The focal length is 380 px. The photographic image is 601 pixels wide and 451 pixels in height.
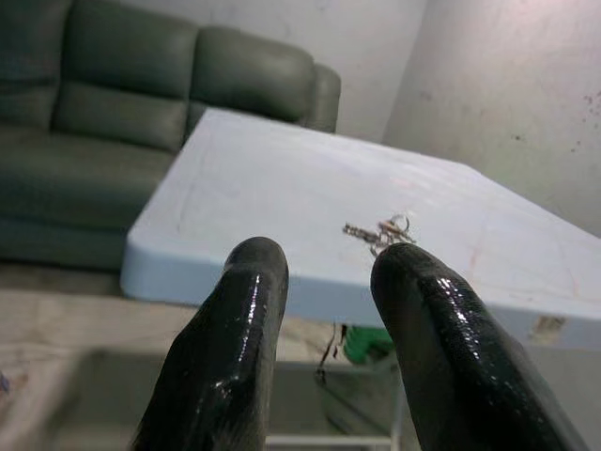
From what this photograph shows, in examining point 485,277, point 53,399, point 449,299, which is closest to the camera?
point 449,299

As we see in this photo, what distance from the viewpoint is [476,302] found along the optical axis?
0.073 metres

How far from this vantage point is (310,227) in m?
0.393

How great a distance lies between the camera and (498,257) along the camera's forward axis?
0.458 m

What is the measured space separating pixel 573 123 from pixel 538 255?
2.469 feet

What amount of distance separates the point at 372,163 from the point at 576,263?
1.327ft

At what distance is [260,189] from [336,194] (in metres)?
0.113

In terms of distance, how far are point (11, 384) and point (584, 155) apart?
5.056 ft

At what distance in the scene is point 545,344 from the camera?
0.376m

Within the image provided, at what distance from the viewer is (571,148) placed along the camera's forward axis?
1.036 m

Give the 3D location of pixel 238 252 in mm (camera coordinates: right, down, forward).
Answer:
(-17, 7, 98)

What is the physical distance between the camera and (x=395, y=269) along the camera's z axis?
93 millimetres

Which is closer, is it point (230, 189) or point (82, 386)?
point (230, 189)

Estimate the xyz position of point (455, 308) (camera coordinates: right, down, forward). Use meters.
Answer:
(0.027, 0.015, 0.069)

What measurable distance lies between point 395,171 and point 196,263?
0.570 metres

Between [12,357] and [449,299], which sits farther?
[12,357]

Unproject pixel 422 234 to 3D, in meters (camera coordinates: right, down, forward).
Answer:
(0.139, 0.011, 0.459)

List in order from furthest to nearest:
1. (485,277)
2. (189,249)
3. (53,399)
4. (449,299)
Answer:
(53,399) → (485,277) → (189,249) → (449,299)

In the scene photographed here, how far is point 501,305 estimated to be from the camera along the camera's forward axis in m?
0.350

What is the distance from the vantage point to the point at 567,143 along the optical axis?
3.443 feet

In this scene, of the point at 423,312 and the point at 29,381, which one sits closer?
the point at 423,312

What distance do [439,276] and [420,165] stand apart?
87.4 cm

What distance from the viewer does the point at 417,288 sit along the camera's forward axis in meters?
0.079
